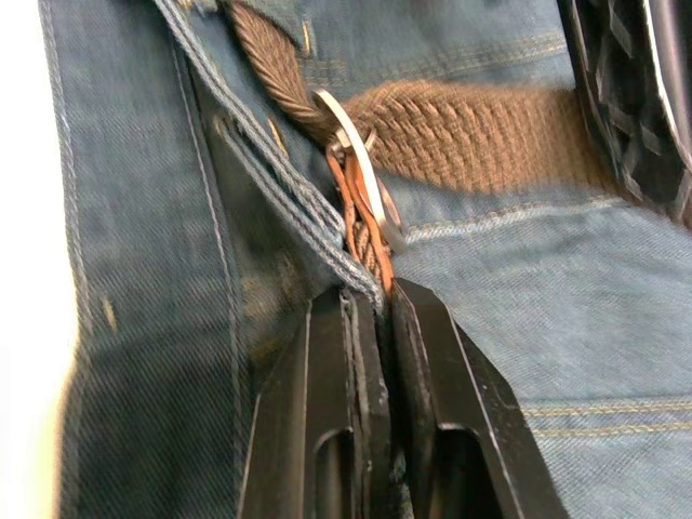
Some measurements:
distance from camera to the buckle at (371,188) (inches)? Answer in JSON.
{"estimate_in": 3.6}

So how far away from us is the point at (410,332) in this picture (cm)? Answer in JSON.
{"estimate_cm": 7.0}

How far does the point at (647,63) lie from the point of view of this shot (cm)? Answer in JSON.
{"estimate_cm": 8.9}

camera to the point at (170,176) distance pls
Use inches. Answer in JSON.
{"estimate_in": 4.6}

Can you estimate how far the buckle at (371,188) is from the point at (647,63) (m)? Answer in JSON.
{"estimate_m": 0.064}

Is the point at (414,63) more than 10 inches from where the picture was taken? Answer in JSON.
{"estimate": false}

